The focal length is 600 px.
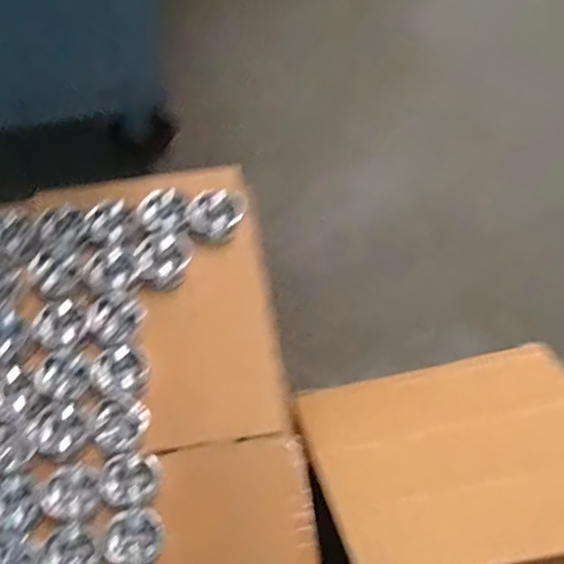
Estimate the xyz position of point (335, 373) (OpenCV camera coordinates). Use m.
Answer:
(0.103, 0.179, 1.178)

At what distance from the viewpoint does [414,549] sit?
2.687 ft

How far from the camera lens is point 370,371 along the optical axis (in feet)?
3.85

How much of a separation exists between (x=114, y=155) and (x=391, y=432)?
73.6 centimetres

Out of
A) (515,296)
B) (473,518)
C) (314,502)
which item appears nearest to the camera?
(473,518)

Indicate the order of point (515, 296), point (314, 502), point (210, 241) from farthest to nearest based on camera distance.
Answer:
point (515, 296)
point (210, 241)
point (314, 502)

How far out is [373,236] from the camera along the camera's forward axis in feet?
3.92

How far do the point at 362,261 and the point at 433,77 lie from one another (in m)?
0.46

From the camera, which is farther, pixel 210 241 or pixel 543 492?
pixel 210 241

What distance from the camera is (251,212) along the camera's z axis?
1055mm

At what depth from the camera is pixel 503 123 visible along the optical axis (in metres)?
1.28

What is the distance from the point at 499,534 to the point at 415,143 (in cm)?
77.1

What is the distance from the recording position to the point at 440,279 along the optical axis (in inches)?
46.23

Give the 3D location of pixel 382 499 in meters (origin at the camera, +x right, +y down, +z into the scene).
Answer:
(0.149, 0.322, 0.887)

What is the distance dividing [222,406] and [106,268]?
301 mm

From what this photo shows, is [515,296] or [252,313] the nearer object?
[252,313]

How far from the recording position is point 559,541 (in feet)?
2.62

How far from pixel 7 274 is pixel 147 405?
1.057 ft

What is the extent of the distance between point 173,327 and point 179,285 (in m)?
0.07

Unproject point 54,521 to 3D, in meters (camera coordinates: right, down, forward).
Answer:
(-0.339, 0.357, 0.854)

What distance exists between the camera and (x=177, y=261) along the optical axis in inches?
40.16

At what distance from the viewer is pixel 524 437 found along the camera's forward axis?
0.98 m

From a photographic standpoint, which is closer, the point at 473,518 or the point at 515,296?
the point at 473,518
